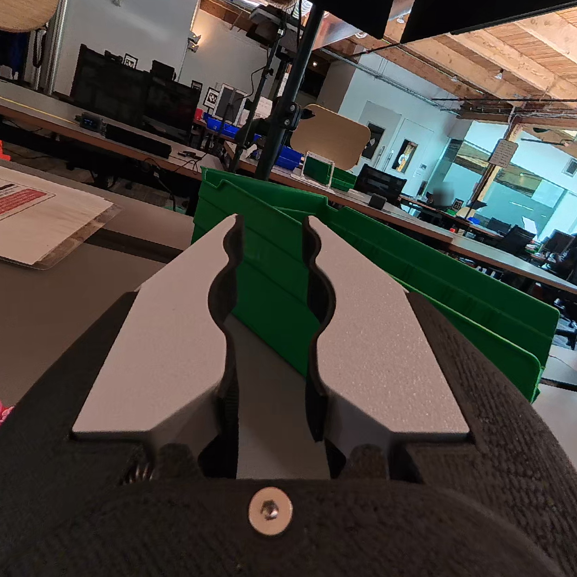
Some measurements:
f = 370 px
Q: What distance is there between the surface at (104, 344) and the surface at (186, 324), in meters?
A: 0.018 m.
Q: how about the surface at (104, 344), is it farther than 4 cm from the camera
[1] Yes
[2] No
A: 1
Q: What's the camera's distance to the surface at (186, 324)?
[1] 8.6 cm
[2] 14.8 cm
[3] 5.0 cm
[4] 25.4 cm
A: 1
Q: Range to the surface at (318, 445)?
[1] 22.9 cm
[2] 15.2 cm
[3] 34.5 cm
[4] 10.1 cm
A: 1
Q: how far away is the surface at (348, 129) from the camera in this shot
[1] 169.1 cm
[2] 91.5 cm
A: 1
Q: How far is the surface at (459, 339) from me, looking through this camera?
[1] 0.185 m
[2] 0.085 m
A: 2
